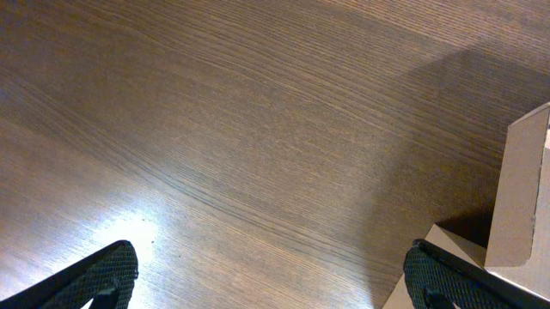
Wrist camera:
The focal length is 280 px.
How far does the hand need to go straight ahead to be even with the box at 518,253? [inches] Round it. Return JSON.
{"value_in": 3}

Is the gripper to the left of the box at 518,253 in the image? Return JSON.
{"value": true}

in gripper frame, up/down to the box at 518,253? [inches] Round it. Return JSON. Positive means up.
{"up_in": -3}

